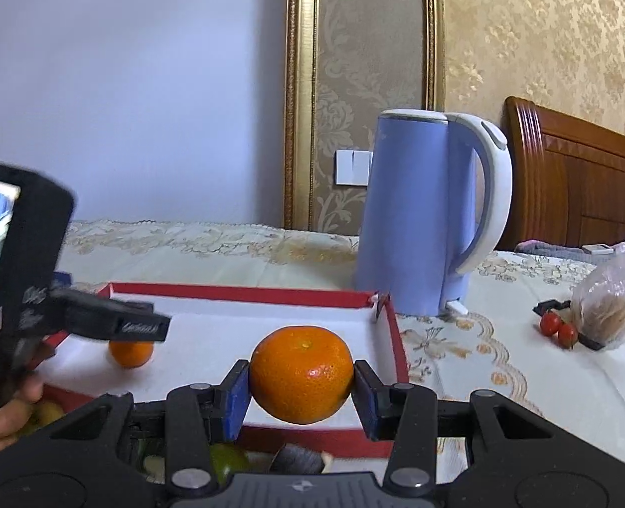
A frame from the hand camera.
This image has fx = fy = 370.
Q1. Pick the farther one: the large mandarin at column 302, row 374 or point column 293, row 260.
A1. point column 293, row 260

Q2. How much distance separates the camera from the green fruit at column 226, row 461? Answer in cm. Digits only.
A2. 18.7

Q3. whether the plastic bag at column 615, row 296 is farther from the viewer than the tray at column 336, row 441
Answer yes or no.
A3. Yes.

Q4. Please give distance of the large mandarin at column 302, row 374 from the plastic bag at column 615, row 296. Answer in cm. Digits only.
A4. 37.4

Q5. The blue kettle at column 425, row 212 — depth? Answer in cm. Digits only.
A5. 38.7

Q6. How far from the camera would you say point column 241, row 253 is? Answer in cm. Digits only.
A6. 59.1

